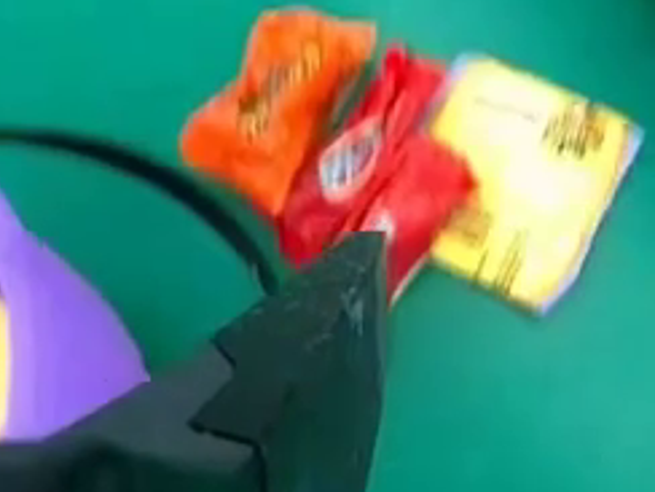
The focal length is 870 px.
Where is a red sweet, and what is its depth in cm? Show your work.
Position in the image: (334, 186)
Endpoints: (285, 252), (427, 60)
Apparent size = √((427 - 285)² + (252 - 60)²) = 239 px
Physical size ≈ 8.7 cm
Distance from the camera = focal length · physical size / apparent size = 870 · 8.7 / 239 = 31.7 cm
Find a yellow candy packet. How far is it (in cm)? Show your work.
Position in the image: (548, 146)
Endpoints: (464, 276), (555, 87)
Apparent size = √((555 - 464)² + (276 - 87)²) = 210 px
Physical size ≈ 8.1 cm
Distance from the camera = focal length · physical size / apparent size = 870 · 8.1 / 210 = 33.6 cm
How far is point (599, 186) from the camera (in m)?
0.319
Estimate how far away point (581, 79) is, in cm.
34.5
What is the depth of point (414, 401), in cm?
29.8
